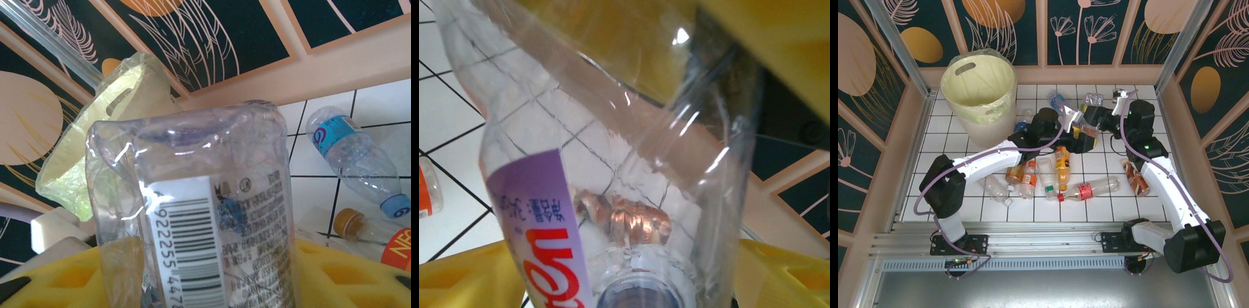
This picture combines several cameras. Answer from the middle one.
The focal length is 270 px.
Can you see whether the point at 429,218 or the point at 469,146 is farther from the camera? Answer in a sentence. Of the point at 429,218 and the point at 469,146, the one farther from the camera is the point at 469,146.
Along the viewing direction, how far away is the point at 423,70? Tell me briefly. The depth of the point at 423,70 is 376mm.
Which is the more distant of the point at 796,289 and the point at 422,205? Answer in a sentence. Comparing the point at 796,289 with the point at 422,205, the object at greater depth is the point at 422,205.
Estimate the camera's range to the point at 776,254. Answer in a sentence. The camera's distance to the point at 776,254 comes out to 77mm.
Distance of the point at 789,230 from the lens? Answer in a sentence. Relative to the camera, the point at 789,230 sits at a depth of 598mm.
